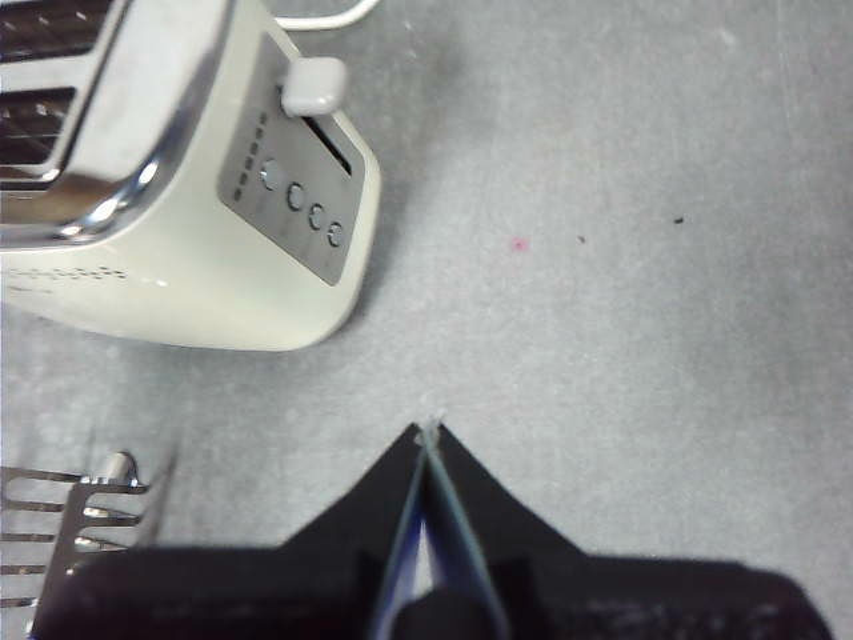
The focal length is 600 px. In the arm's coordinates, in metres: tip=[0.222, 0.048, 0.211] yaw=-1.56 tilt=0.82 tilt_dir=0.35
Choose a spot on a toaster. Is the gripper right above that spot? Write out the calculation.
Toaster: pixel (191, 183)
Going straight down, the gripper lands at: (560, 511)
Error right in the image ≈ -0.109 m
Error up in the image ≈ 0.107 m
Image right, in the arm's axes = (cos(yaw), sin(yaw)) = (cos(-1.56), sin(-1.56)) = (0.011, -1.000)
Image up, in the arm's axes = (-sin(yaw), cos(yaw)) = (1.000, 0.011)
Move = error right * image right + error up * image up = -0.109 * (0.011, -1.000) + 0.107 * (1.000, 0.011) = (0.106, 0.110) m
Target = tip + move = (0.222, 0.048) + (0.106, 0.110) = (0.328, 0.158) m
Distance to move = sqrt(0.106^2 + 0.110^2) = 0.153 m
Lined up (within 0.02 m)? 0.153 >= 0.02, so no
